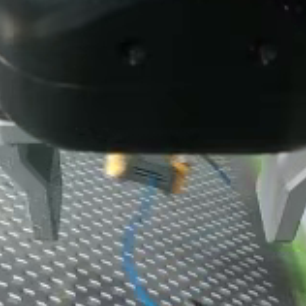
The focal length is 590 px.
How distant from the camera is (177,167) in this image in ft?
1.574

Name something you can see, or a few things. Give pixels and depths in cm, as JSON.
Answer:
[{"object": "held connector", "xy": [148, 171], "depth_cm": 47.7}]

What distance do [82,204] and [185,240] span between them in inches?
4.10

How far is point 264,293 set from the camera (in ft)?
1.756

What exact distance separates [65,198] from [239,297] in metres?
0.180

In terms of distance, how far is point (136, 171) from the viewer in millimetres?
476

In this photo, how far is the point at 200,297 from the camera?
49.1 centimetres

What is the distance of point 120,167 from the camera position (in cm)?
47.6

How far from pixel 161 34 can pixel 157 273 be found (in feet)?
1.404

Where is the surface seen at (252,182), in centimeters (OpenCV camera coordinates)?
(12.3, 3.7, 73.4)

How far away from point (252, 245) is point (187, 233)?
7.7 cm

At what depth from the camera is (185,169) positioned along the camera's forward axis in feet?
1.589

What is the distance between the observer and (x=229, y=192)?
0.687 metres

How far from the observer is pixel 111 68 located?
88 mm

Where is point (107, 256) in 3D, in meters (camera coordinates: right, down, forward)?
(-0.038, 0.087, 0.487)
